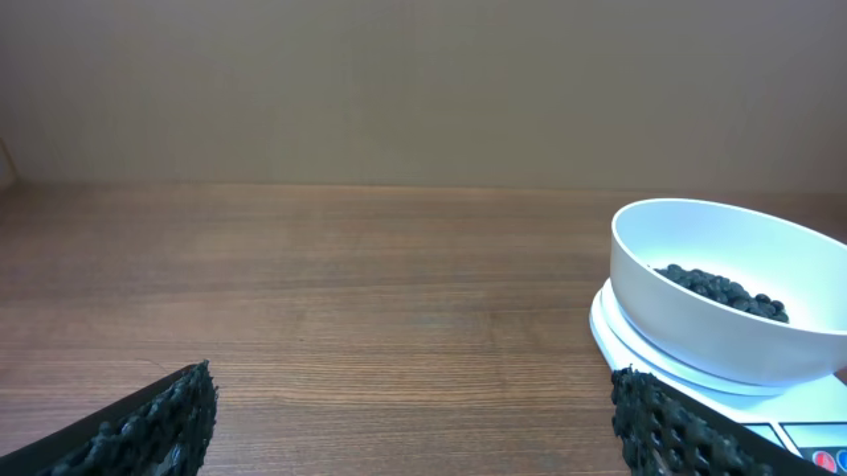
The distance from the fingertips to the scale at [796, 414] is 302 mm.
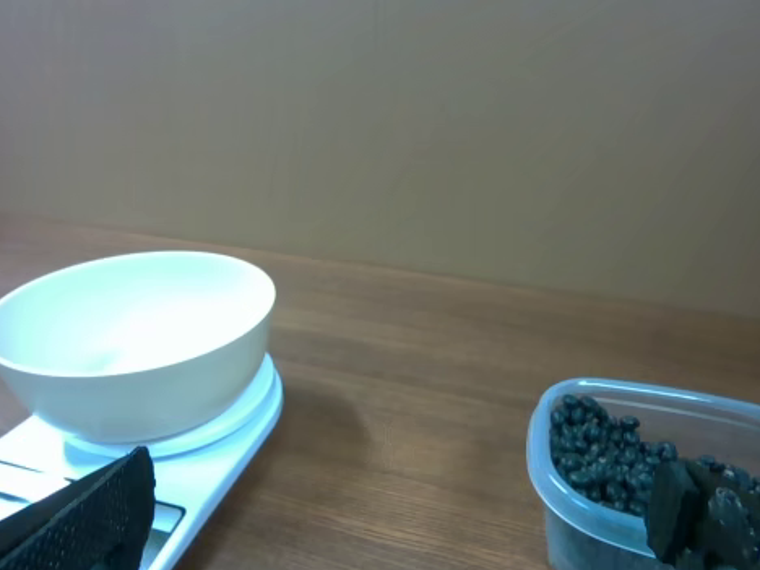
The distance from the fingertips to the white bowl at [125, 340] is 365 mm.
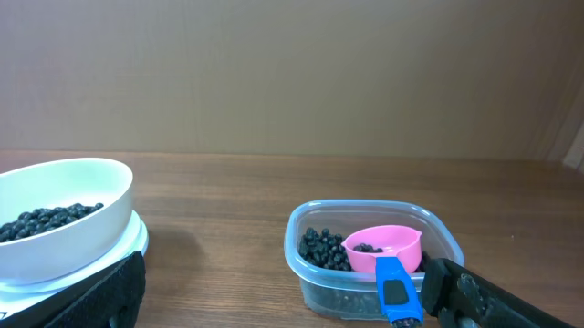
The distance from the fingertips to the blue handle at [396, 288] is 143 mm.
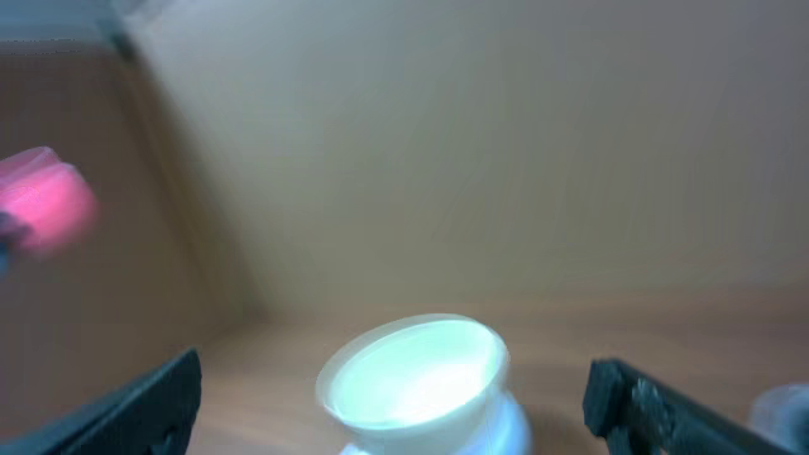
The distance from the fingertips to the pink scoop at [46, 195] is 343 mm.
